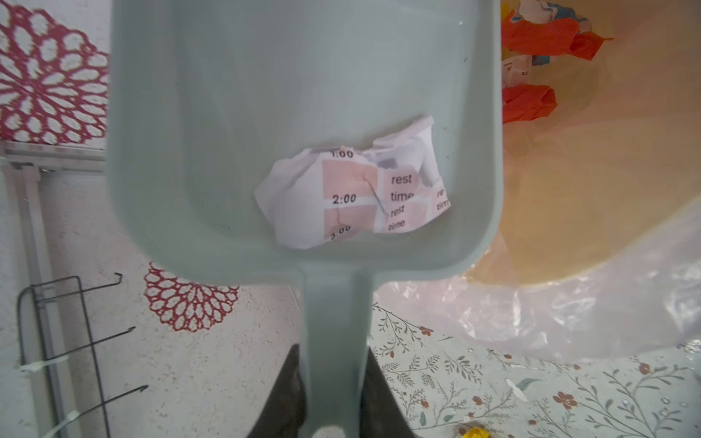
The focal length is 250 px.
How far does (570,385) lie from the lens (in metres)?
0.29

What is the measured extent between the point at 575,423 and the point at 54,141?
0.81 metres

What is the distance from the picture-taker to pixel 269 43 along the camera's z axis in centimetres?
9.7

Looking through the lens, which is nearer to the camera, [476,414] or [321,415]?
[321,415]

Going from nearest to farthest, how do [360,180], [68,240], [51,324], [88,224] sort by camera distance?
[360,180] → [51,324] → [68,240] → [88,224]

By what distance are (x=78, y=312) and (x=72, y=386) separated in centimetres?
8.4

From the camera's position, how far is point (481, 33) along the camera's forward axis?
4.11 inches

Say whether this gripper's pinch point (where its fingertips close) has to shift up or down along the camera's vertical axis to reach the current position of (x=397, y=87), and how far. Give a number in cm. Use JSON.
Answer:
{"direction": "up", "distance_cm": 10.5}

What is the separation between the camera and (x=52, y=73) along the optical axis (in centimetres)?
31.9

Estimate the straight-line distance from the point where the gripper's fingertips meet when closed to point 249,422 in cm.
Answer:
46.5

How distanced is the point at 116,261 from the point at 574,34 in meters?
0.62

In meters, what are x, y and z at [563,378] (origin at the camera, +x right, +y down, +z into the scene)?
(0.280, 0.179, 0.294)

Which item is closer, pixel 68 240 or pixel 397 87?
pixel 397 87

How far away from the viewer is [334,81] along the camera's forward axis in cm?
10.4

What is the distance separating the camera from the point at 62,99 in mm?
351

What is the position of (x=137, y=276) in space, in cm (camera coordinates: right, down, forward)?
(-33.0, 9.5, 42.4)

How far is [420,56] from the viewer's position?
0.11 m

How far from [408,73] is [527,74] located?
21.5 centimetres

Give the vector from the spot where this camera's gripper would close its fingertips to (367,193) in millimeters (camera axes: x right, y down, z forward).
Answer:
(16, -60, 9)

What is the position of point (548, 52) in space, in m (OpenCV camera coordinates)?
(0.178, -0.125, 0.198)

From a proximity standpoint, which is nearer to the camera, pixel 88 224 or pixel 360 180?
pixel 360 180

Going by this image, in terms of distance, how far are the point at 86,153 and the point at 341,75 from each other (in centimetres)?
54.0

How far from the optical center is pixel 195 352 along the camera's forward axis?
43.0 cm

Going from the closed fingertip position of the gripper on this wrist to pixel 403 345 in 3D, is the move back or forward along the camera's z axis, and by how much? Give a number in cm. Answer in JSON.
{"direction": "forward", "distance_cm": 31.6}

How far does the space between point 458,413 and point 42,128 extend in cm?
74.2

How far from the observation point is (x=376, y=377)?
7.7cm

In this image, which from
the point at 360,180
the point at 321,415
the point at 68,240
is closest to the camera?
the point at 321,415
